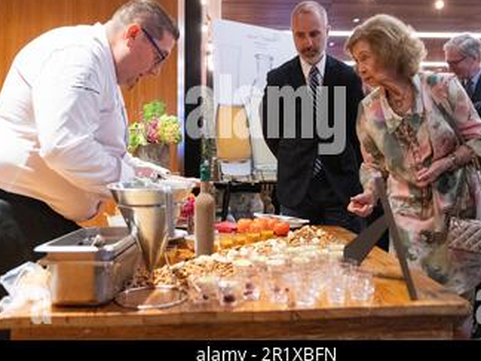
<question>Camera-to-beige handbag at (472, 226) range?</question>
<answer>From the viewpoint of this photo, the beige handbag at (472, 226) is 2.61 meters away.</answer>
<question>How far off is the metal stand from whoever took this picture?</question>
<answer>The distance between the lens and the metal stand is 2.31 meters.</answer>
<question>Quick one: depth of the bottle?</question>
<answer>Along the camera's viewing axis, the bottle is 2.55 meters out.</answer>
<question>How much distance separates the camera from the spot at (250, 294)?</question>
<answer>The spot at (250, 294) lies at roughly 2.11 meters from the camera.</answer>
